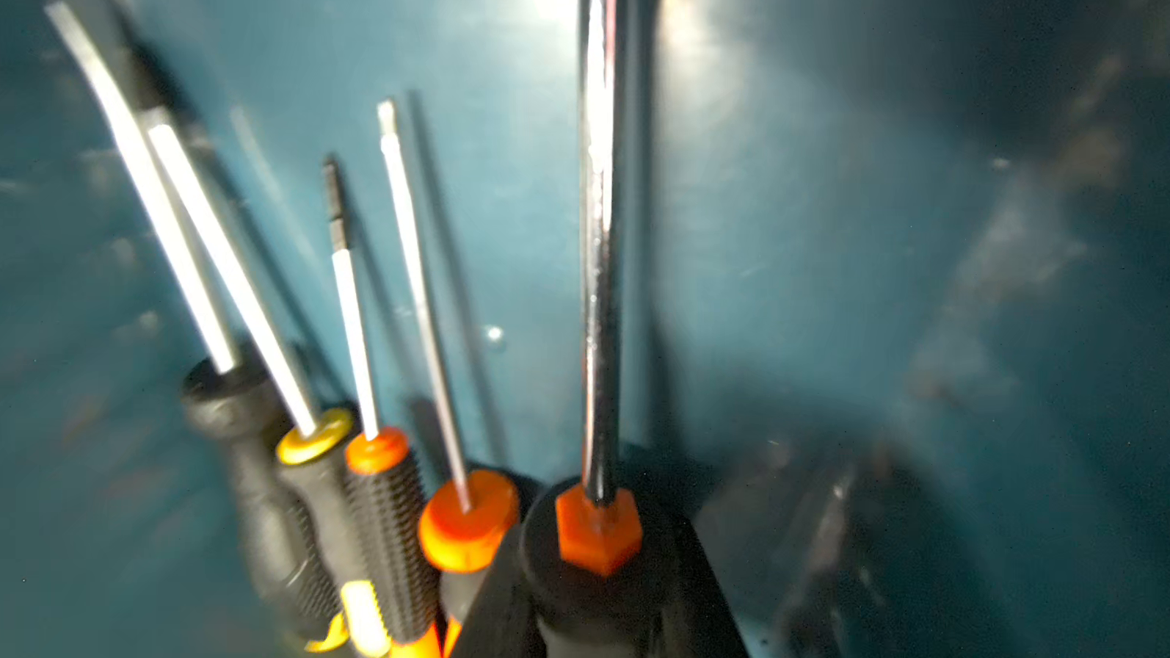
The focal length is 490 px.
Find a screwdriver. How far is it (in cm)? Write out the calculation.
Position in the image: (233, 409)
Edges: (90, 38), (326, 649)
Size in pixels = sqrt((326 - 90)^2 + (649 - 38)^2) = 655 px
Actual size ≈ 13.8 cm
Distance from the camera = focal length * actual size / size in pixels = 490 * 13.8 / 655 = 10.3 cm
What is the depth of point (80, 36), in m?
0.075
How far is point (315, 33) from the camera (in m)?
0.073
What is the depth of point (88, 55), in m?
0.076
